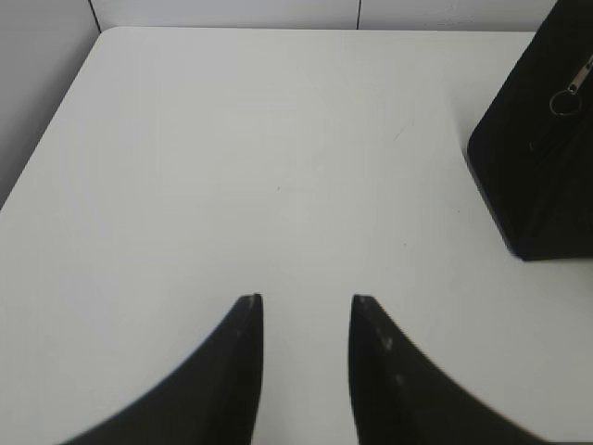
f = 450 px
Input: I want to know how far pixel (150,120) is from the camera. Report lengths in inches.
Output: ~19.8in
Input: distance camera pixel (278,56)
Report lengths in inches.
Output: ~23.5in
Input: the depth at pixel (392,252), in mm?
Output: ~386mm
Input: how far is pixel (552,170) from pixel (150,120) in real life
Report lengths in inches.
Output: ~15.4in
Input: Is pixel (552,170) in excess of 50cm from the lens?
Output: no
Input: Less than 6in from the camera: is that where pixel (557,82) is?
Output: no
